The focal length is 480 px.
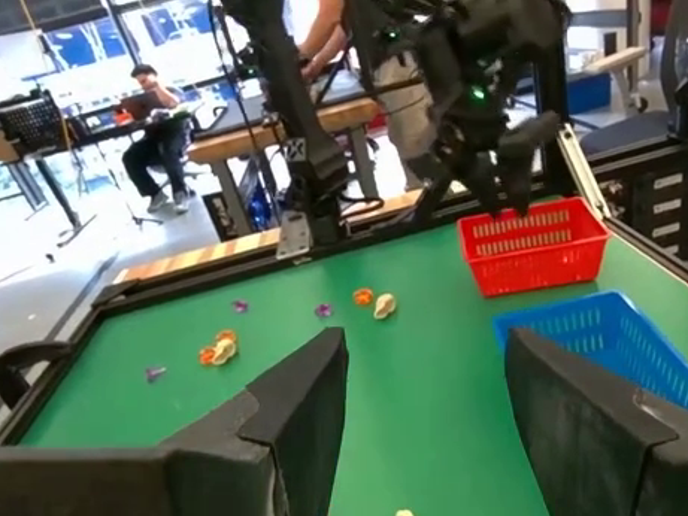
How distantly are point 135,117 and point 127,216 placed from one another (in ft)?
2.608

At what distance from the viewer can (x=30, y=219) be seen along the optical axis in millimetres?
3992

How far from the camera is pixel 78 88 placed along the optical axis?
3750 mm

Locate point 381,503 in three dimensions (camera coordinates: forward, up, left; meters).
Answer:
(0.338, -0.175, -0.027)

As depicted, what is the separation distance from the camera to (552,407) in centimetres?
7.9

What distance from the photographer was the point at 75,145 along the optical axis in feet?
11.365

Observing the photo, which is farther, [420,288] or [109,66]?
[109,66]

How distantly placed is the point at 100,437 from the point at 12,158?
361.0 cm

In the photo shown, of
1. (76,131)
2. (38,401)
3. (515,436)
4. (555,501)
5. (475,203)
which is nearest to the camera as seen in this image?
(555,501)

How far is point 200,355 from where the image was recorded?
576 mm

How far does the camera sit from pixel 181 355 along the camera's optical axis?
1.974 ft

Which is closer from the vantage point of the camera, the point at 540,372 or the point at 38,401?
the point at 540,372

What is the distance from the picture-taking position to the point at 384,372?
0.472 meters

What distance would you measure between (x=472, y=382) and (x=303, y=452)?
0.380 m

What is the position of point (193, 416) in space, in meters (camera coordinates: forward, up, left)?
(0.492, -0.159, 0.149)

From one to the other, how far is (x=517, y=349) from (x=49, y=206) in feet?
15.028

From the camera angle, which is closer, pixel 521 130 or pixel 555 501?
pixel 555 501

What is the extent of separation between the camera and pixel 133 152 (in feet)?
11.760

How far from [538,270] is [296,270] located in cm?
35.5

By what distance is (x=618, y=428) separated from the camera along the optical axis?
0.198ft

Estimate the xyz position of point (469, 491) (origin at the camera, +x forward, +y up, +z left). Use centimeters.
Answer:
(32.4, -16.1, -8.7)

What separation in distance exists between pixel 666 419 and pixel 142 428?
523 mm

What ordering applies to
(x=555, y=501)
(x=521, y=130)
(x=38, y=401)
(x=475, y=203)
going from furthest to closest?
(x=475, y=203) → (x=38, y=401) → (x=521, y=130) → (x=555, y=501)
